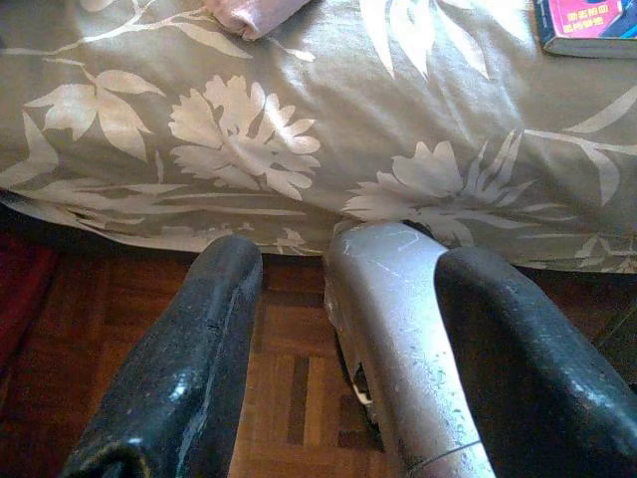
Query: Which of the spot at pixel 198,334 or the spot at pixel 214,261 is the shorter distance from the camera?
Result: Of the spot at pixel 198,334 and the spot at pixel 214,261, the one in front from the camera's view is the spot at pixel 198,334.
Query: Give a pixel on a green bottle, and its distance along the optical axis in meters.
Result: I can't spot any green bottle.
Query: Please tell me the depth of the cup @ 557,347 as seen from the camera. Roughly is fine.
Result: I can't spot any cup.
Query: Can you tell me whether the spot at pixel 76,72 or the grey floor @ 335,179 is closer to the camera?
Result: This image doesn't seem to have a grey floor in it.
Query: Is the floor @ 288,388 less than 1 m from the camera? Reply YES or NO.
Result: YES
